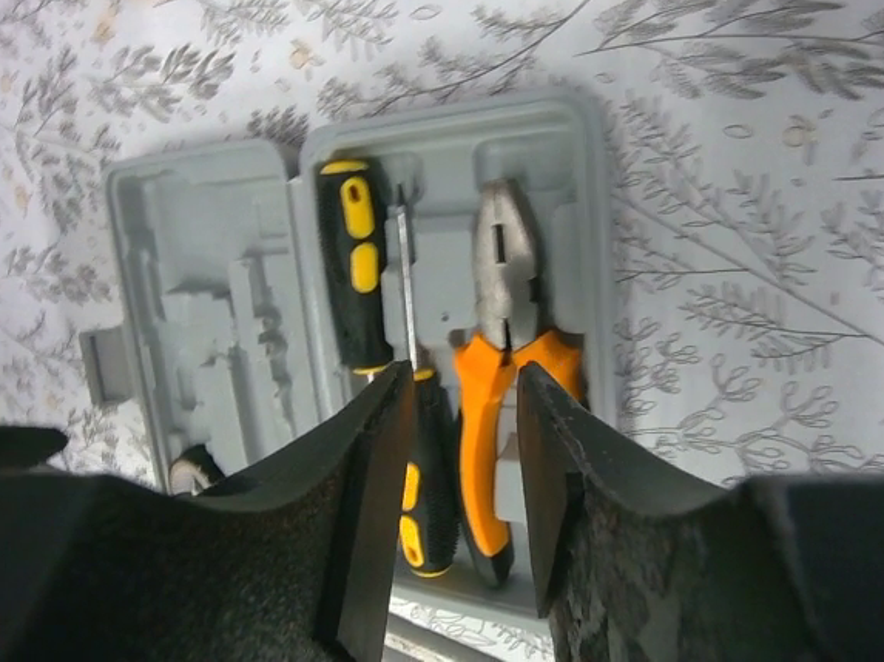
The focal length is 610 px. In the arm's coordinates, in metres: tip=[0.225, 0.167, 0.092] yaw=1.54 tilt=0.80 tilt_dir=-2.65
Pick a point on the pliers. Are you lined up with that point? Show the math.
Pliers: at (511, 338)
Where the gripper would land if it went straight down: (556, 316)
Gap right in the picture ≈ -0.016 m
Gap up in the picture ≈ -0.008 m
Picture right, in the arm's axes = (cos(yaw), sin(yaw)) = (cos(1.54), sin(1.54)) = (0.031, 1.000)
Picture up, in the arm's axes = (-sin(yaw), cos(yaw)) = (-1.000, 0.031)
Move = gap right × picture right + gap up × picture up = -0.016 × (0.031, 1.000) + (-0.008) × (-1.000, 0.031) = (0.008, -0.016) m
Goal = tip + move = (0.225, 0.167) + (0.008, -0.016) = (0.233, 0.151) m
Length of the move = √(0.008² + (-0.016)²) = 0.018 m
Lined up (within 0.02 m)? 0.018 < 0.02, so yes
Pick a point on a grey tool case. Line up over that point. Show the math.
Grey tool case: at (222, 349)
Where the gripper would land if it went straight down: (556, 316)
Gap right in the picture ≈ -0.167 m
Gap up in the picture ≈ -0.034 m
Picture right, in the arm's axes = (cos(yaw), sin(yaw)) = (cos(1.54), sin(1.54)) = (0.031, 1.000)
Picture up, in the arm's axes = (-sin(yaw), cos(yaw)) = (-1.000, 0.031)
Move = gap right × picture right + gap up × picture up = -0.167 × (0.031, 1.000) + (-0.034) × (-1.000, 0.031) = (0.029, -0.168) m
Goal = tip + move = (0.225, 0.167) + (0.029, -0.168) = (0.254, -0.001) m
Length of the move = √(0.029² + (-0.168)²) = 0.170 m
Lined up before moving (within 0.02 m)? 0.170 ≥ 0.02, so no
